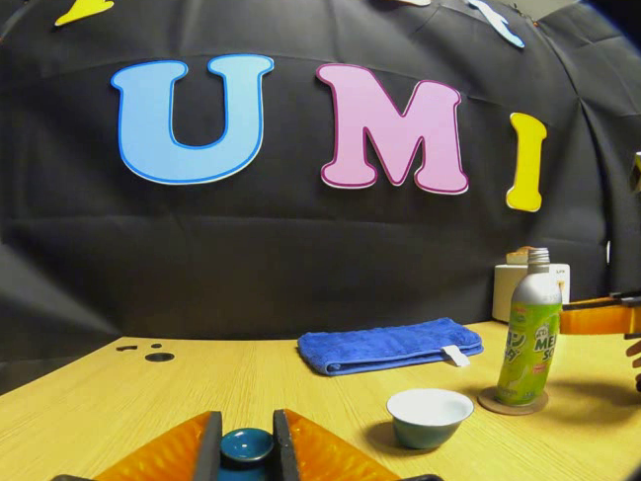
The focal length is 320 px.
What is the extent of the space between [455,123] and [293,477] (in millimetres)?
820

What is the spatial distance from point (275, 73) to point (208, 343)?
0.654 m

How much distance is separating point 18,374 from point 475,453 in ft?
2.516

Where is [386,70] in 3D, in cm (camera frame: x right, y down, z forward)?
(18.2, -46.0, 65.2)

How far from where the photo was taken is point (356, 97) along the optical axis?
62.5 cm

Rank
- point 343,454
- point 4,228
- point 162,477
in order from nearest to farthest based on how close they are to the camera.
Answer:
point 162,477
point 343,454
point 4,228

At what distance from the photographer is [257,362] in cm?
48.0

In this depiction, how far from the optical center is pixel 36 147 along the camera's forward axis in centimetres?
42.2

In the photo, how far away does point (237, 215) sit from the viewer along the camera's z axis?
57.4cm

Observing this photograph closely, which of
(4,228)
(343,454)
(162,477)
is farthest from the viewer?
(4,228)

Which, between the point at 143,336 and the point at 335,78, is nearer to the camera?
the point at 143,336

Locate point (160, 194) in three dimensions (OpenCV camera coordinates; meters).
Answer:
(-0.291, -0.104, 0.526)

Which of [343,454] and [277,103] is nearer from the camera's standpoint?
[343,454]

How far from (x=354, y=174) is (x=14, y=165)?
2.352 ft

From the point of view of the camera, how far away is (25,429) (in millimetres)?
145

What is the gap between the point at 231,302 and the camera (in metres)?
0.588

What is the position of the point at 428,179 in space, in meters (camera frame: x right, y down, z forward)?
(0.244, -0.155, 0.668)

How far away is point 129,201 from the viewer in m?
0.509

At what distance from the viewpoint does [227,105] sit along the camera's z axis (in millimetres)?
542

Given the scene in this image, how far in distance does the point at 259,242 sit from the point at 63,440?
1.605ft

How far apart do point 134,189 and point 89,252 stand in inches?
6.68

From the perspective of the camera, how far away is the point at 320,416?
0.293m

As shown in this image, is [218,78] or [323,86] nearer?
[218,78]
